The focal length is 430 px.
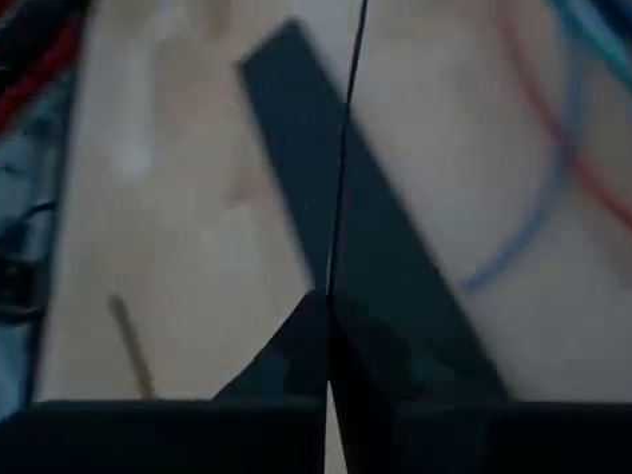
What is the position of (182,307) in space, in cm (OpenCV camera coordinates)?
(-7.7, 4.1, 24.7)

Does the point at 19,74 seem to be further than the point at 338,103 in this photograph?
Yes

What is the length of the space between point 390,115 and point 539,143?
6.9 cm

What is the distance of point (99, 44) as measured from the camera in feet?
1.554

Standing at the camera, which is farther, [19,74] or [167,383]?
[19,74]

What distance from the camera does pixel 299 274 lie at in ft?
0.691

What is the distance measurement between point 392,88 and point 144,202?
0.619ft

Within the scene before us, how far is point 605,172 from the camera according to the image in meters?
0.157

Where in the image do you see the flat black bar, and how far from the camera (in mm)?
(392, 263), 184 mm

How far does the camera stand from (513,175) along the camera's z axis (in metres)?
0.173

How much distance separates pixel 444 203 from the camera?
0.605 feet

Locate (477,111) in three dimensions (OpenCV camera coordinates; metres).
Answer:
(0.069, -0.054, 0.191)

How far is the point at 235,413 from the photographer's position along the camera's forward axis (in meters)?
0.035

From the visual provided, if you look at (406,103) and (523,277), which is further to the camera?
(406,103)

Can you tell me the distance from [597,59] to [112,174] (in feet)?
1.067

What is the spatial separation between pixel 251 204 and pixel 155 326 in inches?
3.68

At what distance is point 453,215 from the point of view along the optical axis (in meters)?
0.181

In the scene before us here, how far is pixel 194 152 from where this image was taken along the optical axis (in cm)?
29.4
